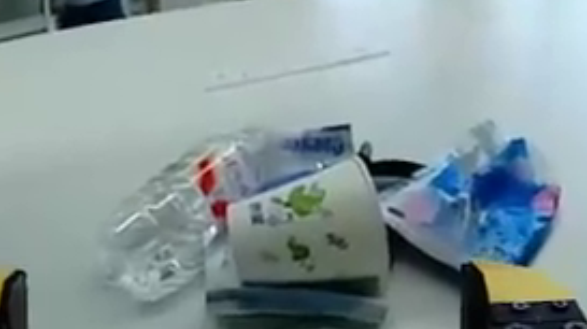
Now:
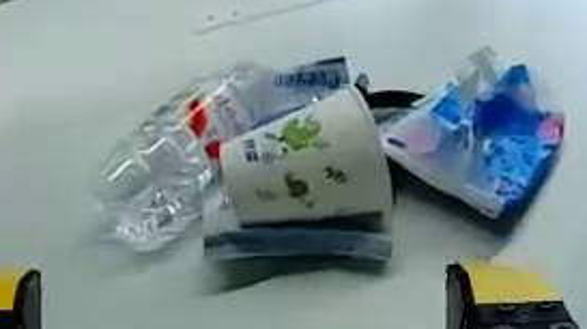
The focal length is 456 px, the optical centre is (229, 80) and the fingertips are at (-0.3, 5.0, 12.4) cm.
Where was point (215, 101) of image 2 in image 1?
[224, 162]
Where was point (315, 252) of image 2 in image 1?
[313, 313]
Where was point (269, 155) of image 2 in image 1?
[275, 219]
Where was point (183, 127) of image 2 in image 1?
[192, 186]
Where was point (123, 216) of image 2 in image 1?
[128, 265]
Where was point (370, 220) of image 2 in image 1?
[367, 285]
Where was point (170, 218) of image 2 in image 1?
[174, 271]
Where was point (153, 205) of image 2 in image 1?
[158, 258]
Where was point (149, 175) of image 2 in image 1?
[155, 228]
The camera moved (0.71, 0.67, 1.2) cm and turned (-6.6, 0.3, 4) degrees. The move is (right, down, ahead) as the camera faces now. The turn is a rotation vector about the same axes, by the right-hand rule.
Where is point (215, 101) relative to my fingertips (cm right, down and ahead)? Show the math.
Match in image 1: (224, 162)
Lens distortion: too large to triangulate
Estimated depth ≈ 30.6 cm
Right of the camera = (x − centre x) × depth / focal length = (215 − 229) × 30.6 / 456 = -0.9 cm
Down from the camera = (y − centre y) × depth / focal length = (101 − 80) × 30.6 / 456 = 1.4 cm
From the fingertips = (right, down, depth) − fingertips = (-0.9, 1.4, 30.6) − (-0.3, 5.0, 12.4) = (-0.6, -3.6, 18.2) cm
If I closed now, would that point be between the fingertips? no
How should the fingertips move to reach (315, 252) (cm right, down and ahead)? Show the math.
Match in image 1: (313, 313)
Lens distortion: too large to triangulate
Estimated depth ≈ 23.1 cm
Right of the camera ≈ 4.6 cm
Down from the camera ≈ 9.3 cm
From the fingertips = (right, down, depth) − fingertips = (4.6, 9.3, 23.1) − (-0.3, 5.0, 12.4) = (4.9, 4.3, 10.7) cm
If I closed now, would that point be between the fingertips? no
